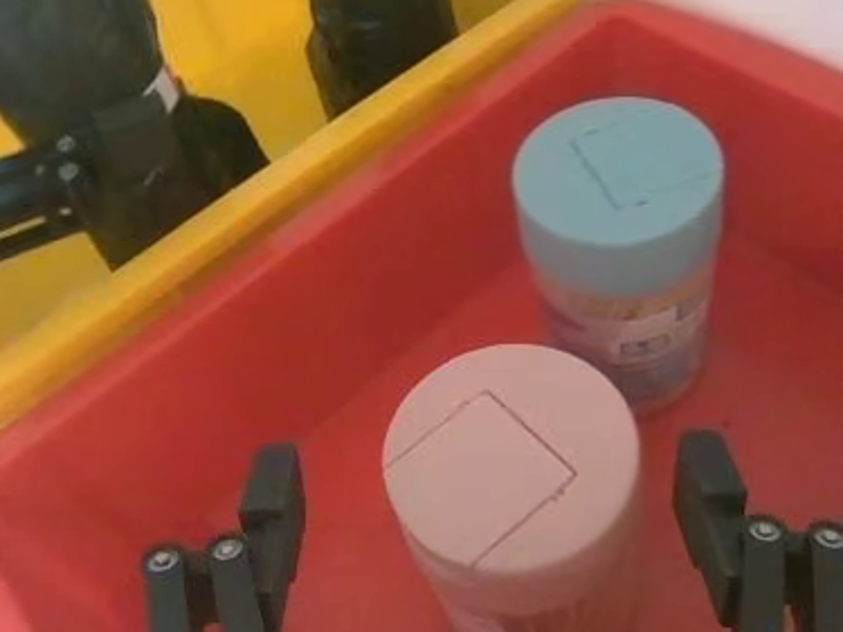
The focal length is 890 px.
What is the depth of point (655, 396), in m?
0.25
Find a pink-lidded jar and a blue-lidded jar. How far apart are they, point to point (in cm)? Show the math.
Pink-lidded jar: pixel (511, 450), depth ≈ 16.4 cm
Blue-lidded jar: pixel (621, 174), depth ≈ 20.4 cm
Gap in the image plane ≈ 6.3 cm
Depth gap = 20.4 - 16.4 = 4.0 cm
Distance = √(gap in the image plane² + depth gap²) = √(6.3² + 4.0²) = 7.5 cm
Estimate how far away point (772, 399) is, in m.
0.25
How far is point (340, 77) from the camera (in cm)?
30.4
